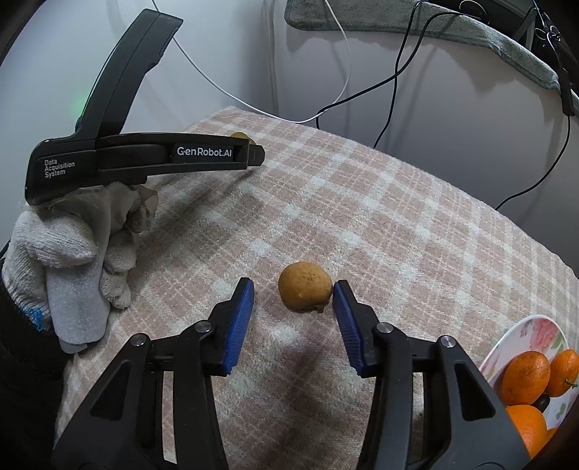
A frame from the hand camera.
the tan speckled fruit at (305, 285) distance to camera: 11.3 centimetres
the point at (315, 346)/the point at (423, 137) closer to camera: the point at (315, 346)
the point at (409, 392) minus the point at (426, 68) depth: -16.5 centimetres
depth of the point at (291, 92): 37.5 centimetres
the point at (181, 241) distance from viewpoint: 15.5 centimetres
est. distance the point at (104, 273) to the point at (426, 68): 41.2 centimetres
